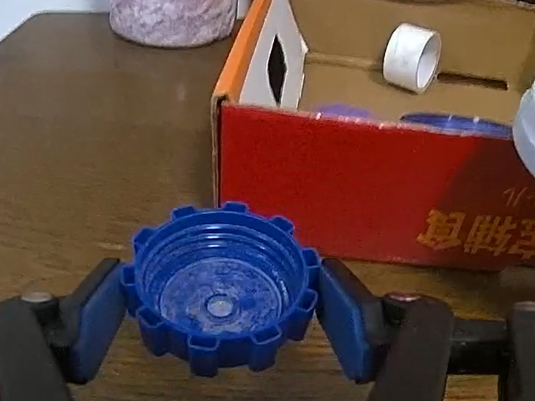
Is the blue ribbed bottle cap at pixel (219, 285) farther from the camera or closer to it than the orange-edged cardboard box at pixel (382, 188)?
closer
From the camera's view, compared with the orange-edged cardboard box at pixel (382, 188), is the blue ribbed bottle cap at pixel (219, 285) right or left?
left
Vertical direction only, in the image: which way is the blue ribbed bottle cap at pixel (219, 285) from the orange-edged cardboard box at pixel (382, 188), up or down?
down
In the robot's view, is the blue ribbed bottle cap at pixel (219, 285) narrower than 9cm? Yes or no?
Yes.
